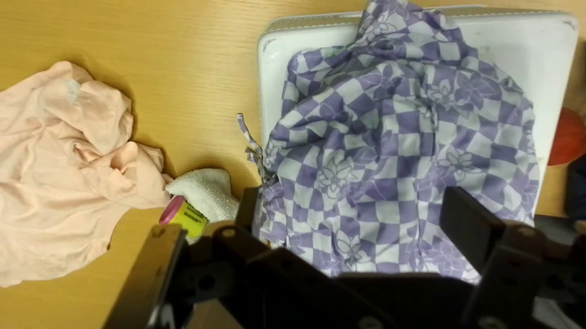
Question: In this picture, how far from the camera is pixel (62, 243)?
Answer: I'd say 57.0 centimeters.

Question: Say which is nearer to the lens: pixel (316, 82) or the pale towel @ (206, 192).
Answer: Closer: pixel (316, 82)

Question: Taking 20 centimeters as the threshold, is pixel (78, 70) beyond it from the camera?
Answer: Yes.

